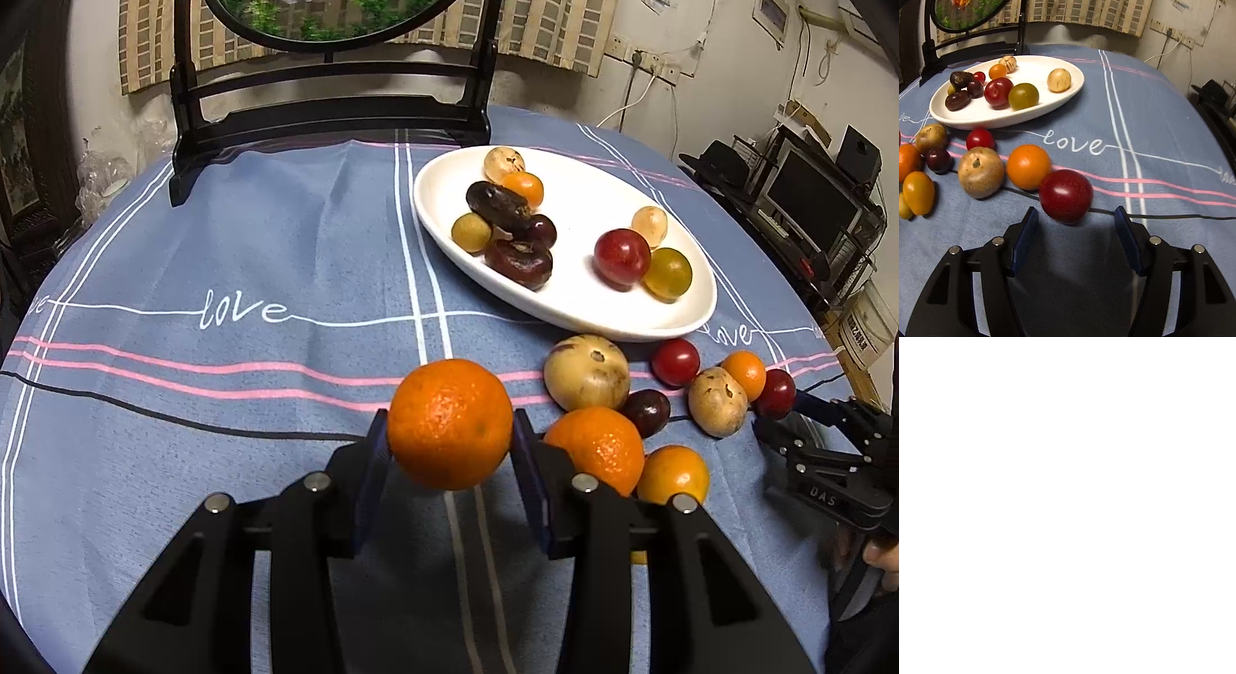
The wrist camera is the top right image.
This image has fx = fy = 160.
Depth of the orange at 1028,167 from the viewer? No need to be exact.
12 cm
Measure how much further back the blue tablecloth at 1157,124 is relative to the red plum at 1066,196. No need to be exact.
10 cm
If you stretched a string from the red plum at 1066,196 straight to the blue tablecloth at 1157,124, how long would it be? No need to be exact.
18 cm
Estimate depth: the point at 1077,279. No need to be exact.
9 cm
Let me know the depth of the point at 1150,107. No need to be exact.
22 cm
